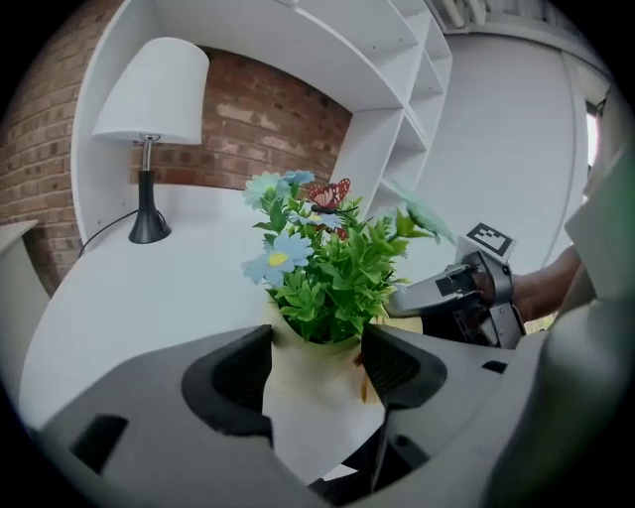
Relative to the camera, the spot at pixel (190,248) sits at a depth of 9.7 inches.
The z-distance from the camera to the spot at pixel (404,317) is 5.7 inches.
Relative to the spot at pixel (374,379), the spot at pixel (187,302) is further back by 2.5 inches.
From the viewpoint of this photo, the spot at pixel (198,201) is 14.7 inches away.
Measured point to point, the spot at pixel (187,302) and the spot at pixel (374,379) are 9.1 inches apart.
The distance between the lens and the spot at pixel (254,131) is 16.3 inches.
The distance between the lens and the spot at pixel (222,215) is 16.7 inches.
